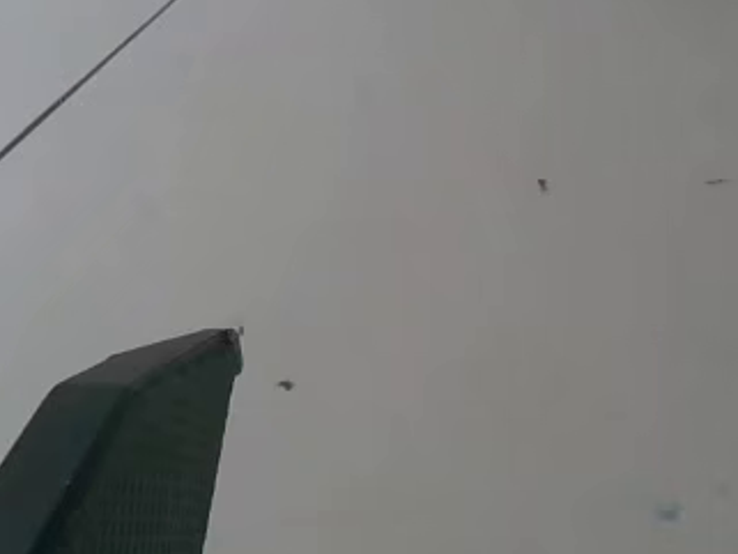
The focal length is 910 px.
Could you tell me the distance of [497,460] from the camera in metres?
0.159

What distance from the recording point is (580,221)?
0.661 feet

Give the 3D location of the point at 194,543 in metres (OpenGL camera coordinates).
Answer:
(-0.017, -0.026, -0.090)

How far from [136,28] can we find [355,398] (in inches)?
6.84

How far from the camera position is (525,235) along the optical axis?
0.659 feet

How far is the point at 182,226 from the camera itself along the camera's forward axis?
8.69 inches

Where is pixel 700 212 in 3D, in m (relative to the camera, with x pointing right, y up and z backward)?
(0.074, 0.015, -0.198)

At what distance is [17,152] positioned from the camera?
0.254 meters

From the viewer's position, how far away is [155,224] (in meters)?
0.223

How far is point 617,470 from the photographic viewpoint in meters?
0.154

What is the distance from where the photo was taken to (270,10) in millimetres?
294

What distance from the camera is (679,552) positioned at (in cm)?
14.0

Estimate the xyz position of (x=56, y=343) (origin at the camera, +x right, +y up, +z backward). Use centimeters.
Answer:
(-6.5, -1.4, -19.9)

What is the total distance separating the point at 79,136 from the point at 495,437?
0.152m
